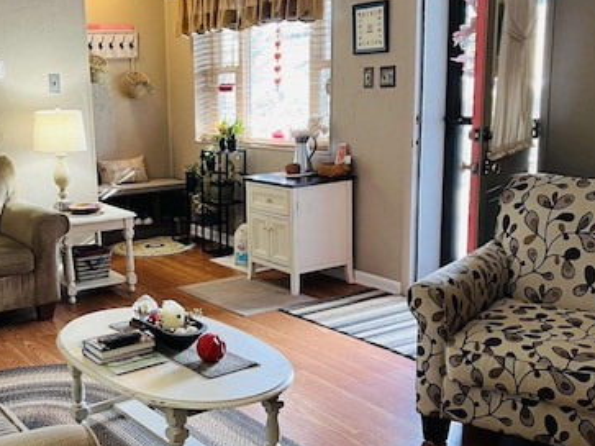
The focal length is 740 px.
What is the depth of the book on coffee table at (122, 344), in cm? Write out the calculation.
Opposite edges: (83, 354), (152, 336)
Physical size ≈ 24.4 cm
Apparent size = √((152 - 83)² + (354 - 336)²) = 71 px
Distance = focal length · physical size / apparent size = 740 · 24.4 / 71 = 254.3 cm
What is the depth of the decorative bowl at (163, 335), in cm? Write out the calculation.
Opposite edges: (131, 325), (205, 326)
Physical size ≈ 25.4 cm
Apparent size = √((205 - 131)² + (326 - 325)²) = 74 px
Distance = focal length · physical size / apparent size = 740 · 25.4 / 74 = 254.0 cm
